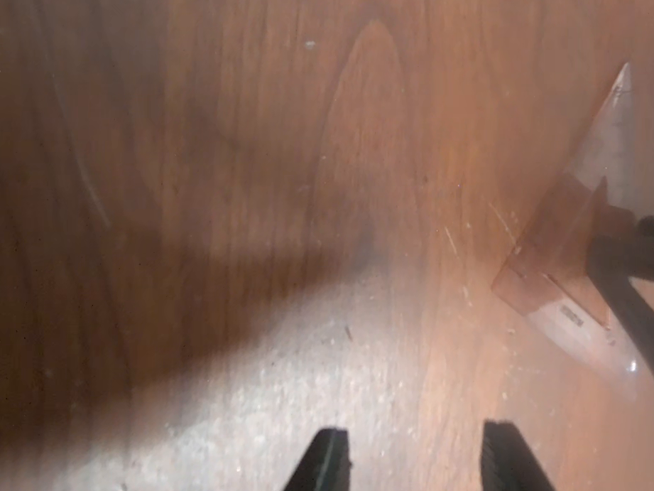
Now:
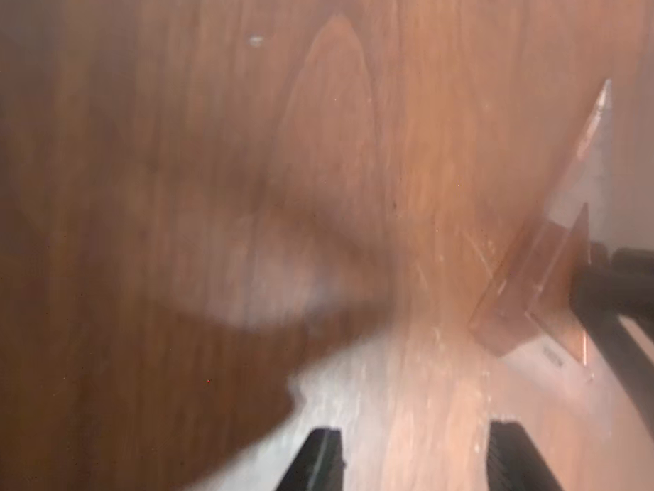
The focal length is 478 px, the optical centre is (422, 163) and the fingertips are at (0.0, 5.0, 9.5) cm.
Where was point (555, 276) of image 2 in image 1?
[573, 244]
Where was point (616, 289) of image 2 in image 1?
[622, 251]
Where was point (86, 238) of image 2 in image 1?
[187, 199]
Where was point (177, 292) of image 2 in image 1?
[252, 245]
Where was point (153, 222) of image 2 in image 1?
[234, 189]
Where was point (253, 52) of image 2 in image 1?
[308, 53]
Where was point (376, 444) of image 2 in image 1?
[413, 383]
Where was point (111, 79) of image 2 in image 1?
[203, 78]
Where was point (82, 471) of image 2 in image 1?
[185, 379]
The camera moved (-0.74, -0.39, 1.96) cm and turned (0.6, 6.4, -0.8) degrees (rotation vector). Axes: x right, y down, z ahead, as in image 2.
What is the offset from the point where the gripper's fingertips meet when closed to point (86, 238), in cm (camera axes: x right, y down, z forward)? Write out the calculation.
In image 1: (187, 199)
Lens distortion: small
Without the rotation = (187, 199) rotated by (-0.6, -6.4, 0.8) degrees = (116, 203)
Parallax in y = 203 - 238 = -35 px
Pixels from centre = 203 - 163 = 40 px
Depth = (focal length * move down - pixels from centre * move ahead) / parallax = (478 * (-0.39) - 40 * 1.96) / (-35) = (-186.42 - 78.4) / (-35) = -264.82 / (-35) = 7.6 cm
Right of the camera = (x - centre x) * depth / focal length = (86 - 422) * 7.6 / 478 = -5.3 cm
Down from the camera = (y - centre y) * depth / focal length = (238 - 163) * 7.6 / 478 = 1.2 cm
Offset = (right, down, depth) - fingertips = (-5.3, 1.2, 7.6) - (0.0, 5.0, 9.5) = (-5.3, -3.8, -1.9) cm
Between the fingers? no
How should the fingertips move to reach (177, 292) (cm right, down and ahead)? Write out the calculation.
In image 1: (252, 245)
Lens distortion: small
Without the rotation = (252, 245) rotated by (-0.6, -6.4, 0.8) degrees = (187, 251)
Parallax in y = 251 - 292 = -41 px
Pixels from centre = 251 - 163 = 88 px
Depth = (focal length * move down - pixels from centre * move ahead) / parallax = (478 * (-0.39) - 88 * 1.96) / (-41) = (-186.42 - 172.48) / (-41) = -358.9 / (-41) = 8.8 cm
Right of the camera ≈ -4.5 cm
Down from the camera ≈ 2.2 cm
Offset = (right, down, depth) - fingertips = (-4.5, 2.2, 8.8) - (0.0, 5.0, 9.5) = (-4.5, -2.8, -0.7) cm
Between the fingers? no
